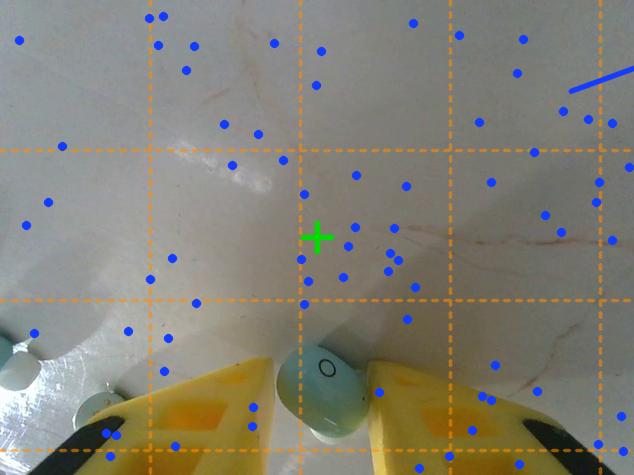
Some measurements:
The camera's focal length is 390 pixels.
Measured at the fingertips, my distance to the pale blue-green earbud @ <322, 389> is 1 cm.
